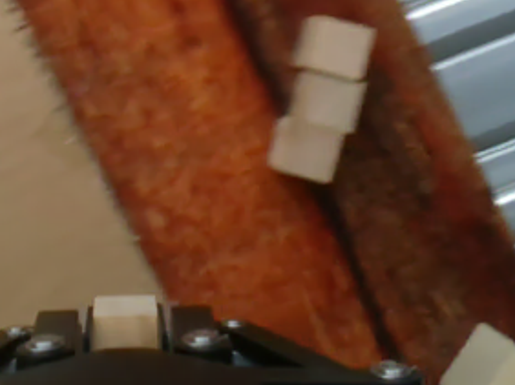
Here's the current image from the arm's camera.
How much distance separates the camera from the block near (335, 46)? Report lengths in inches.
It's roughly 11.7 inches from the lens.

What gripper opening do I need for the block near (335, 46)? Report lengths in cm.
That'd be about 2.5 centimetres.

